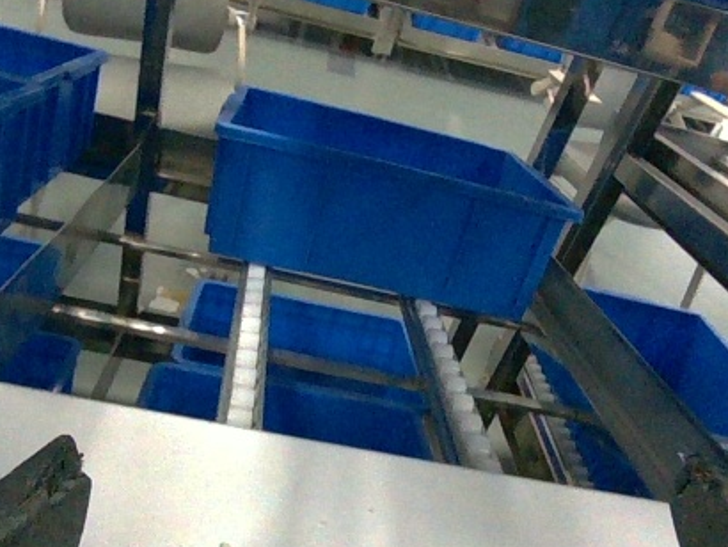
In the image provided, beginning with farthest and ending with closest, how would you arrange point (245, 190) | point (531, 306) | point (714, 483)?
point (531, 306)
point (245, 190)
point (714, 483)

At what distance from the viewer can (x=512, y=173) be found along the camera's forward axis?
1.145 meters

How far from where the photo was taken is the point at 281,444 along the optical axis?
1.658 ft

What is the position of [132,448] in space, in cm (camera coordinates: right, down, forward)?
(-15.5, 11.8, 46.4)

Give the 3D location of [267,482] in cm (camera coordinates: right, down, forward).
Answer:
(-6.6, 14.2, 47.4)

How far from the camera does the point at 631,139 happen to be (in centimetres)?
110.3

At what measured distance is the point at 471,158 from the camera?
1.185 metres

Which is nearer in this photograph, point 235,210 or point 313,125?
point 235,210

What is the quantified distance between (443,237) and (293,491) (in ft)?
1.670

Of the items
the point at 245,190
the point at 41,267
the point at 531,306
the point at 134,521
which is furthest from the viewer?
the point at 531,306

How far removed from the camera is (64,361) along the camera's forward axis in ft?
3.245

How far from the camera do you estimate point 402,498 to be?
19.44 inches

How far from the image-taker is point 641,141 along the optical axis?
110.4cm

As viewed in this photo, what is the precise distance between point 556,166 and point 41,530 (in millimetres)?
1193

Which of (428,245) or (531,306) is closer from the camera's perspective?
(428,245)

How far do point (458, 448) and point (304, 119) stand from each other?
2.072 ft

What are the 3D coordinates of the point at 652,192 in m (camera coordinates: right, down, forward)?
(0.410, -0.114, 1.050)

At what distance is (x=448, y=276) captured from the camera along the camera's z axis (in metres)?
0.947

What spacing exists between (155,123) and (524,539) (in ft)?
2.831

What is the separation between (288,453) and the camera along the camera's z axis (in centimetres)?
49.8

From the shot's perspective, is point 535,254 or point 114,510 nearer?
point 114,510

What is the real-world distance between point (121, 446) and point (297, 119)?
0.748 m

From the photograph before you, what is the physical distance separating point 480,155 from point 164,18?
0.531 m
